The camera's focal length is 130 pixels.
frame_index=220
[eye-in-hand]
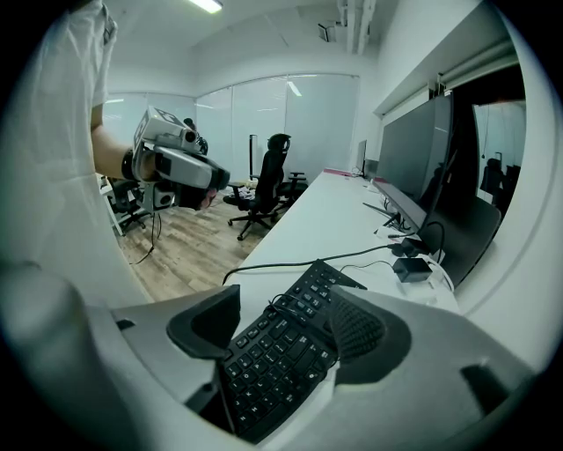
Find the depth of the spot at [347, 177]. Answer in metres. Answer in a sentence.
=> In this image, the depth of the spot at [347, 177] is roughly 1.45 m.
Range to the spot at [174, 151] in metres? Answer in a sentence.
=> The spot at [174, 151] sits 0.12 m from the camera.
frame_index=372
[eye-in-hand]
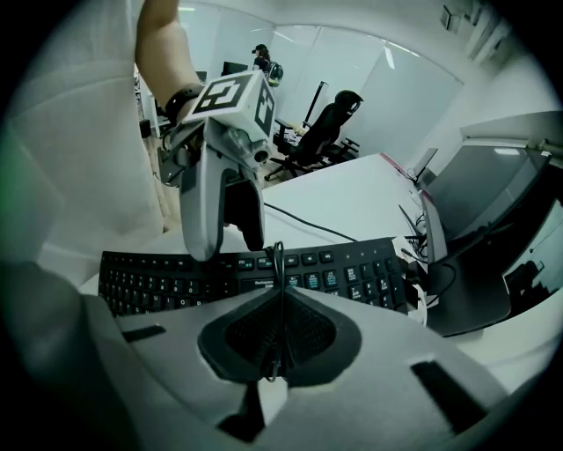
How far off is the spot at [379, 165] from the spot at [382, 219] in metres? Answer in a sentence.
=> In the real scene, the spot at [382, 219] and the spot at [379, 165] are separated by 0.76 m, point to point.
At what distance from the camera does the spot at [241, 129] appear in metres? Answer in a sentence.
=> From the lens, the spot at [241, 129] is about 0.11 m away.
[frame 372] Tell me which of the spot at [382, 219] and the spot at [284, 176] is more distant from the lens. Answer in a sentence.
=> Between the spot at [284, 176] and the spot at [382, 219], the one that lies farther from the camera is the spot at [284, 176].
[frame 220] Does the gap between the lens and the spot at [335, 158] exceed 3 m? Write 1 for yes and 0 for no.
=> 0
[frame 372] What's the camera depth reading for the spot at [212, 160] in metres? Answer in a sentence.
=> The z-distance from the camera to the spot at [212, 160] is 0.10 m.
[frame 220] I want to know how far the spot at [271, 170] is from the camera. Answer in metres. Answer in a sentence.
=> From the lens, the spot at [271, 170] is about 1.27 m away.
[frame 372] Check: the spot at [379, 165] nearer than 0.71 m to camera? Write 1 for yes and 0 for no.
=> 0
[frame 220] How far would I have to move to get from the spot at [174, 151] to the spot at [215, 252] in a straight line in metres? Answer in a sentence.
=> The vector from the spot at [174, 151] to the spot at [215, 252] has a length of 1.41 m.
